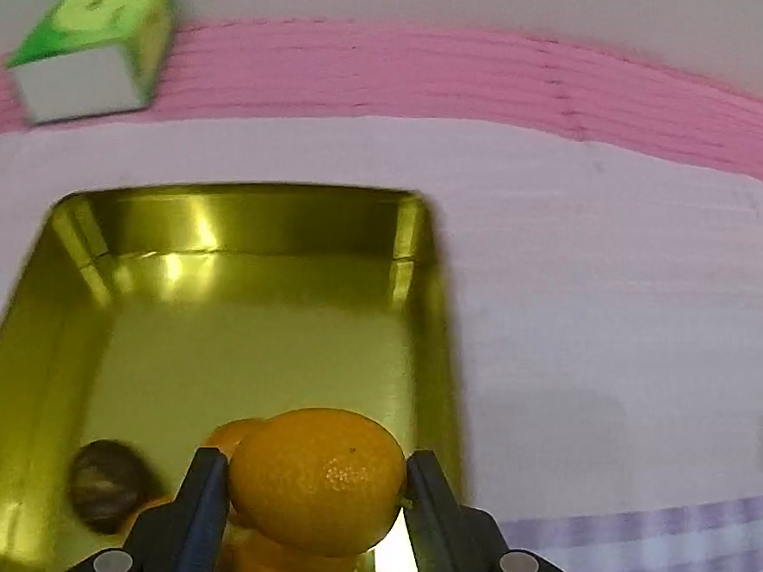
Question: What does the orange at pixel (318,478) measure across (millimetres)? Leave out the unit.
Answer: 35

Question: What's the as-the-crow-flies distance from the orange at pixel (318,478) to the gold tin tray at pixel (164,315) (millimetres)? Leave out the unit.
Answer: 165

